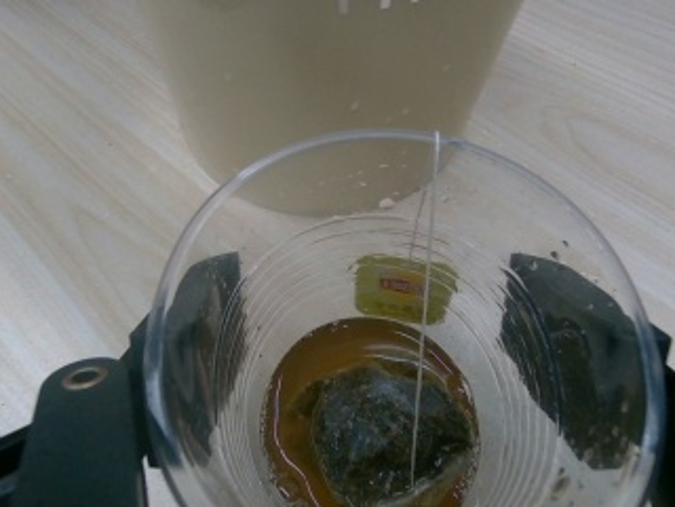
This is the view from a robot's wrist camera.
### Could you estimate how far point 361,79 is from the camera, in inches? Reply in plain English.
Roughly 5.2 inches from the viewpoint.

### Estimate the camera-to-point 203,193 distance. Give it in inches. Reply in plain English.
Point 203,193 sits about 7.8 inches away.

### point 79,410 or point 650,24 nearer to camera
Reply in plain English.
Point 79,410 is closer.

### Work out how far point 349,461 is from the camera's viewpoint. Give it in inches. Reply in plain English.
About 4.4 inches from the camera.

